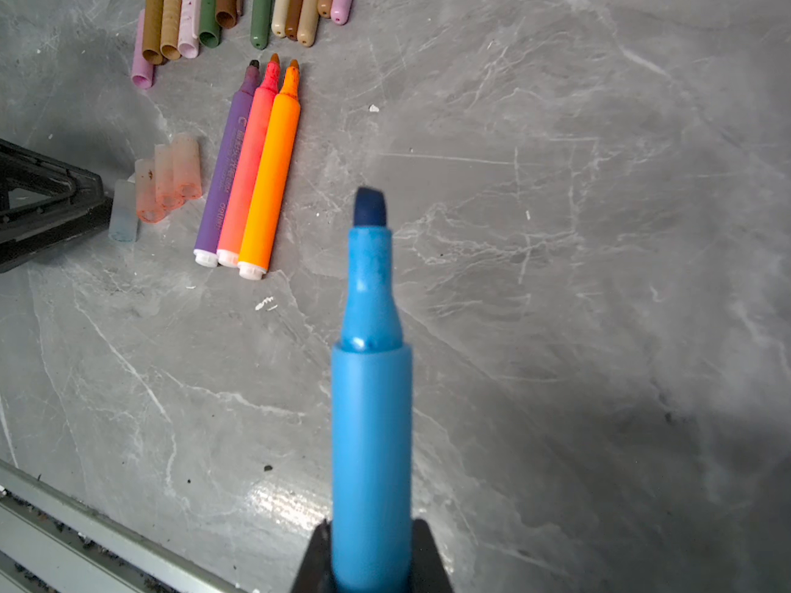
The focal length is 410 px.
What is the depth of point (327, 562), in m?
0.07
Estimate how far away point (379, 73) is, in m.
0.22
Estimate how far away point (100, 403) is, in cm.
24.7
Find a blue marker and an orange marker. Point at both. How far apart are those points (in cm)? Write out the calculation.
Blue marker: pixel (369, 353), depth ≈ 6.7 cm
Orange marker: pixel (285, 114), depth ≈ 22.7 cm
Gap in the image plane ≈ 11.7 cm
Depth gap = 22.7 - 6.7 = 16.0 cm
Distance = √(gap in the image plane² + depth gap²) = √(11.7² + 16.0²) = 19.8 cm
